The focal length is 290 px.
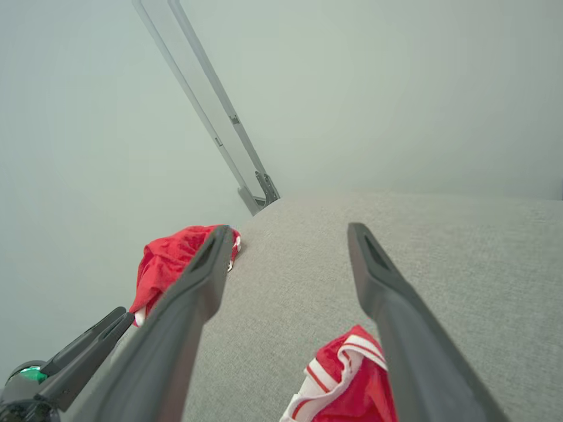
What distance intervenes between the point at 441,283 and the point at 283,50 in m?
0.758

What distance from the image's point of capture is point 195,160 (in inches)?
43.67

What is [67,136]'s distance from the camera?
2.791ft

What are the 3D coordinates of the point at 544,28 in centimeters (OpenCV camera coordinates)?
(41.5, -28.9, 43.5)

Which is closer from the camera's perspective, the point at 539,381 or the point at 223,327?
the point at 539,381

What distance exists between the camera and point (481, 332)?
0.240 metres

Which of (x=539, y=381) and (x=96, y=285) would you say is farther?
(x=96, y=285)

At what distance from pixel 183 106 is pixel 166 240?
730 millimetres

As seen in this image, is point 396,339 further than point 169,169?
No

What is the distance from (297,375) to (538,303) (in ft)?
0.731

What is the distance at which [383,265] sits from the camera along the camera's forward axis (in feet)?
0.298

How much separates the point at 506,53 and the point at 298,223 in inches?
18.46

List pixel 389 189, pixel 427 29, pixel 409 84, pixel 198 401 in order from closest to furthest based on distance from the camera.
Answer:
pixel 198 401
pixel 427 29
pixel 409 84
pixel 389 189

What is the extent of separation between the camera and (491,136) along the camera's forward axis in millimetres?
583

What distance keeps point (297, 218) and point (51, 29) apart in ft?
2.985

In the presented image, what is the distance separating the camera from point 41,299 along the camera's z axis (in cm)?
85.1

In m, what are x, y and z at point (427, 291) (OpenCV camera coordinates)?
(0.150, 0.082, 0.295)

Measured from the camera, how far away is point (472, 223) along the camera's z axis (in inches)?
13.88

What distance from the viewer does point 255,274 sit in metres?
0.457

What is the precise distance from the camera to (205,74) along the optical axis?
1.099 meters

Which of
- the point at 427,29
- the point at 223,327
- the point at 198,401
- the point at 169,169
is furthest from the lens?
the point at 169,169

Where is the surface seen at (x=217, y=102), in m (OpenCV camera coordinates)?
(-0.254, -0.433, 1.148)

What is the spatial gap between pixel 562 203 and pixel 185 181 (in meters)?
1.035
